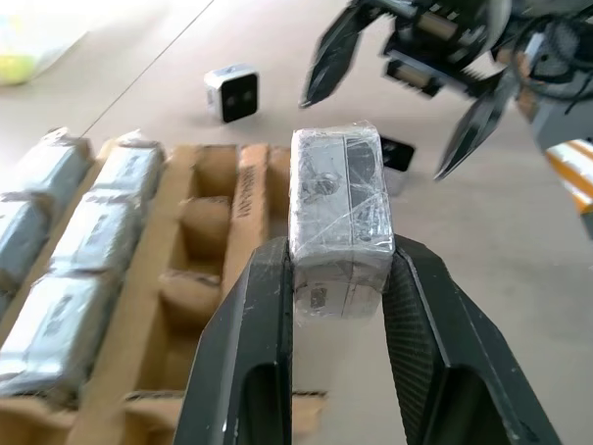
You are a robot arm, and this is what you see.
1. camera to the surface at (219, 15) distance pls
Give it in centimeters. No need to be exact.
51 centimetres
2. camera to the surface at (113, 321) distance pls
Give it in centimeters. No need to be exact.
16 centimetres
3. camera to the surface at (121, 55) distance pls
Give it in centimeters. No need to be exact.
41 centimetres
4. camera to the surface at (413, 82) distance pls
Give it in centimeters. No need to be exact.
27 centimetres
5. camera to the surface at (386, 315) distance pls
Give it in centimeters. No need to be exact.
9 centimetres
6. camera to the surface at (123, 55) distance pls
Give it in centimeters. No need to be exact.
41 centimetres
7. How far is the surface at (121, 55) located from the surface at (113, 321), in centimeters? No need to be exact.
35 centimetres
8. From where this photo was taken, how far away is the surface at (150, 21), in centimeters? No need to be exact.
48 centimetres
